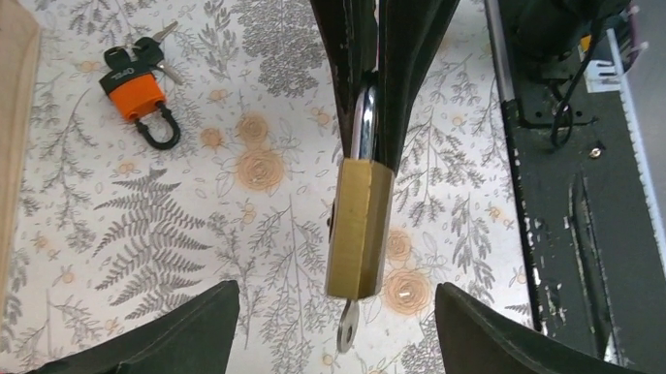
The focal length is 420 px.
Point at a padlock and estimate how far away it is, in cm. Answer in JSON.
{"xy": [360, 228], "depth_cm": 11.7}
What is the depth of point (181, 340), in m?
0.10
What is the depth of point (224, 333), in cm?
13.3
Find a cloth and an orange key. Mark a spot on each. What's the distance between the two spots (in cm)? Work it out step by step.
Cloth: at (222, 223), depth ≈ 36.9 cm
Orange key: at (137, 95), depth ≈ 37.4 cm
Offset across the image ≈ 14.1 cm
Depth offset = 37.4 − 36.9 = 0.5 cm
Straight-line distance = √(offset across the image² + depth offset²) = √(14.1² + 0.5²) = 14.1 cm
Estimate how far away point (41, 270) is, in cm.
35.3
